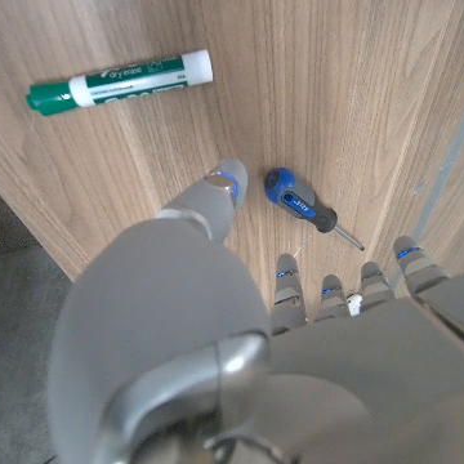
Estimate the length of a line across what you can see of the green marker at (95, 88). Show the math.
Physical size ≈ 12.1 cm
Endpoints: (27, 102), (210, 65)
Apparent size = √((210 - 27)² + (102 - 65)²) = 187 px
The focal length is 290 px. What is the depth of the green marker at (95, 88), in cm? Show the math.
Depth = focal length × physical size / apparent size = 290 × 12.1 / 187 = 18.8 cm
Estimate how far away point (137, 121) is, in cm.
22.3
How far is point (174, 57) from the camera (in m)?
0.194
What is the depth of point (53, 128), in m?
0.209
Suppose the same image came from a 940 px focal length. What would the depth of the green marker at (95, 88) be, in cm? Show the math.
Depth = focal length × physical size / apparent size = 940 × 12.1 / 187 = 60.8 cm
